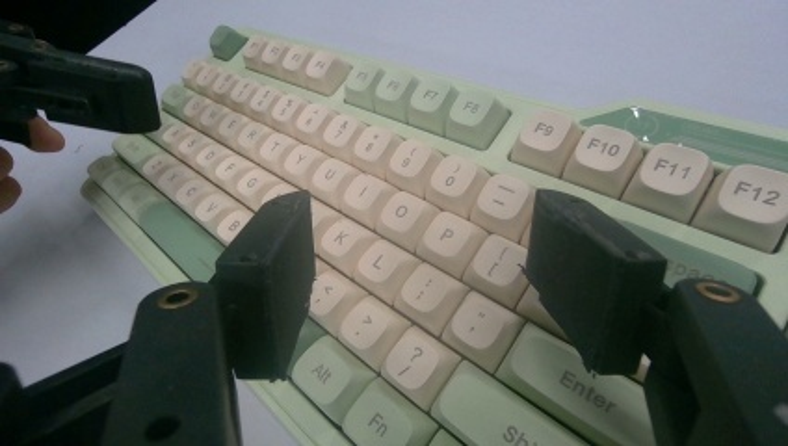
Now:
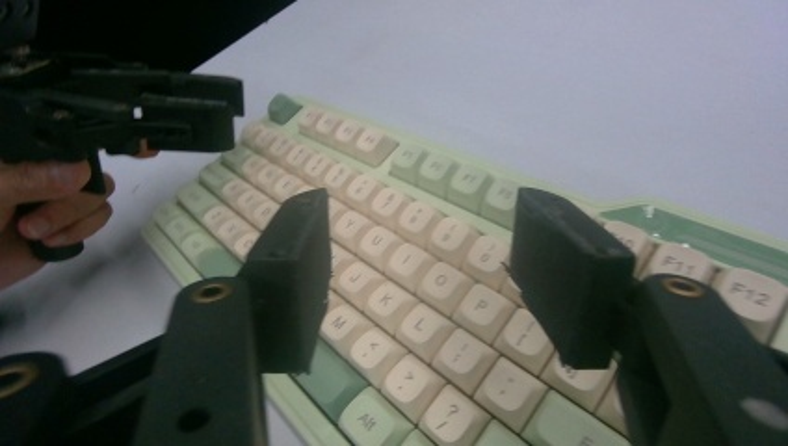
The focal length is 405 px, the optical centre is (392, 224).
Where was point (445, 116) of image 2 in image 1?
[409, 38]
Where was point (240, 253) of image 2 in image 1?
[183, 204]
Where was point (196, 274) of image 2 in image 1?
[138, 230]
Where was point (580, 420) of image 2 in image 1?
[561, 353]
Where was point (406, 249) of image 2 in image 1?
[363, 181]
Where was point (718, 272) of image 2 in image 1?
[718, 174]
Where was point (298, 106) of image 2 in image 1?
[243, 38]
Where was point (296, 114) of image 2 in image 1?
[242, 47]
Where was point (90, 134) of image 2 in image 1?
out of view
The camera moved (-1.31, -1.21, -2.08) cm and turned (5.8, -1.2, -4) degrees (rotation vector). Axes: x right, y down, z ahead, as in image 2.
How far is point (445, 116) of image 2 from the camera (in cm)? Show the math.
Match in image 1: (409, 38)
Lens distortion: small
With the camera's turn undone = (409, 38) rotated by (-5.8, 1.2, 4) degrees = (428, 87)
Parallax in y = 87 − 116 = -29 px
Pixels from centre = 87 − 224 = -137 px
Depth = (focal length × move down − pixels from centre × move ahead) / parallax = (405 × (-1.21) − (-137) × (-2.08)) / (-29) = (-490.05 − 284.96) / (-29) = -775.01 / (-29) = 26.7 cm
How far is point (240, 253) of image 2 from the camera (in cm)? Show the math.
Match in image 1: (183, 204)
Lens distortion: small
With the camera's turn undone = (183, 204) rotated by (-5.8, 1.2, 4) degrees = (194, 231)
Parallax in x = 194 − 240 = -46 px
Pixels from centre = 194 − 392 = -198 px
Depth = (focal length × move right − pixels from centre × move ahead) / parallax = (405 × (-1.31) − (-198) × (-2.08)) / (-46) = (-530.55 − 411.84) / (-46) = -942.39 / (-46) = 20.5 cm
